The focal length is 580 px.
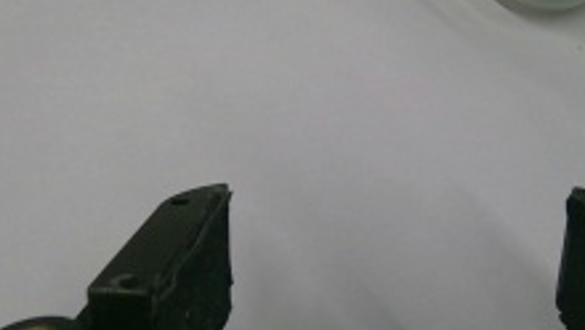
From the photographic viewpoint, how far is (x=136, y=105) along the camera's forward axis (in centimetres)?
17.1

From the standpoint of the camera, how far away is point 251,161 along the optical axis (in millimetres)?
160

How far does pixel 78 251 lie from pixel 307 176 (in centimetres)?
6.0

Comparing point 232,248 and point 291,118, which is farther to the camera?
point 291,118

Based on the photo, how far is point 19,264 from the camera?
0.452ft

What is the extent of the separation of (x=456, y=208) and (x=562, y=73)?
7.5cm

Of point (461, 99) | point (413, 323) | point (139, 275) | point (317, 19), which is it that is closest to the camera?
point (139, 275)

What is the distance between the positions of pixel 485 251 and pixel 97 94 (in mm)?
117

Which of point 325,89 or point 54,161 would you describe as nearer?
point 54,161

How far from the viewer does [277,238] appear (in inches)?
5.70

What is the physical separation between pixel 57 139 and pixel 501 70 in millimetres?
138

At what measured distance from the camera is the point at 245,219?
148 millimetres

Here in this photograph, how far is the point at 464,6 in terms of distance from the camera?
0.210m

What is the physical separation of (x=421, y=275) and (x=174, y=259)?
0.272 feet

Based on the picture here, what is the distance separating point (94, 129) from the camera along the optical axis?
165 millimetres

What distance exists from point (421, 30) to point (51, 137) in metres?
0.123

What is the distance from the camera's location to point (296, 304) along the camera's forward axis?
0.439 feet

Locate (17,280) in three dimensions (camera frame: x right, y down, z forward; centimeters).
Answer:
(-6.2, 2.6, 13.5)

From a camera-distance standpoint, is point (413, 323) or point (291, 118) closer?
point (413, 323)

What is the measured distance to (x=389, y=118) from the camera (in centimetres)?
17.2

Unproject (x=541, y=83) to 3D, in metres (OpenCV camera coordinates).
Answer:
(0.082, -0.027, 0.186)

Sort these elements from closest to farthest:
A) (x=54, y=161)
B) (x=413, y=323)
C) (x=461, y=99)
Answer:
(x=413, y=323) → (x=54, y=161) → (x=461, y=99)

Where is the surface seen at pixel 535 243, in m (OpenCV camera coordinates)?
(0.064, 0.021, 0.147)
